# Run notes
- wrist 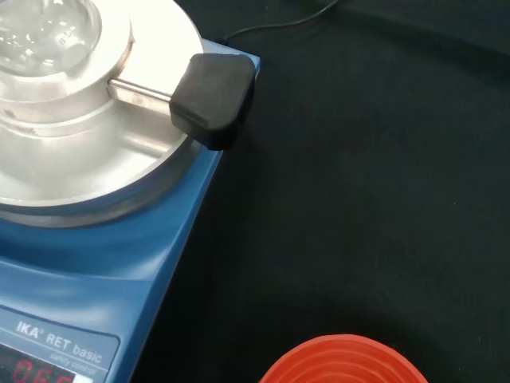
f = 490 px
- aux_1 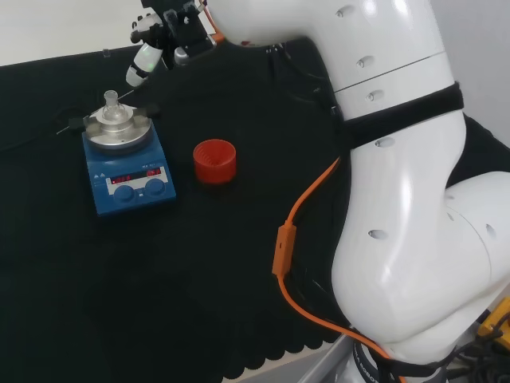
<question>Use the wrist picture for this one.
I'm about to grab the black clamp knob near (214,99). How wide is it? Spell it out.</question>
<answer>three centimetres</answer>
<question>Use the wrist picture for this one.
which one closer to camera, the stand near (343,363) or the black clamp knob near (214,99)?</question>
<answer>the black clamp knob</answer>
